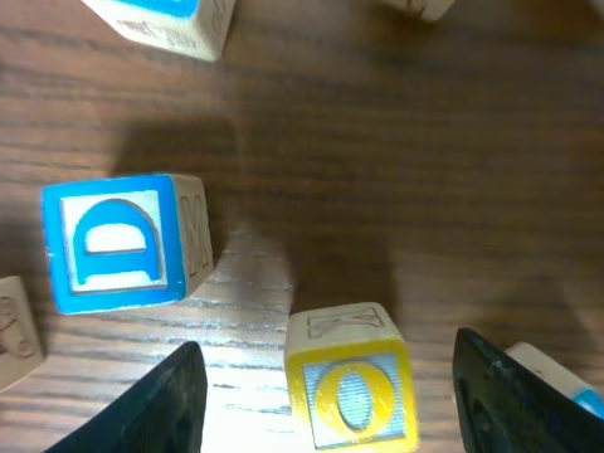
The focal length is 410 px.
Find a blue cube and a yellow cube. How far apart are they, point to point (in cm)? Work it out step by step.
Blue cube: pixel (127, 233), depth ≈ 9.3 cm
Yellow cube: pixel (349, 370), depth ≈ 9.7 cm
Difference across the image ≈ 6.1 cm
Depth difference = 9.7 − 9.3 = 0.4 cm
Straight-line distance = √(difference across the image² + depth difference²) = √(6.1² + 0.4²) = 6.1 cm
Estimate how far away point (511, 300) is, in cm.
13.0
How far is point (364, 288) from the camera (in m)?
0.128
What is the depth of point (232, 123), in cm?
12.3
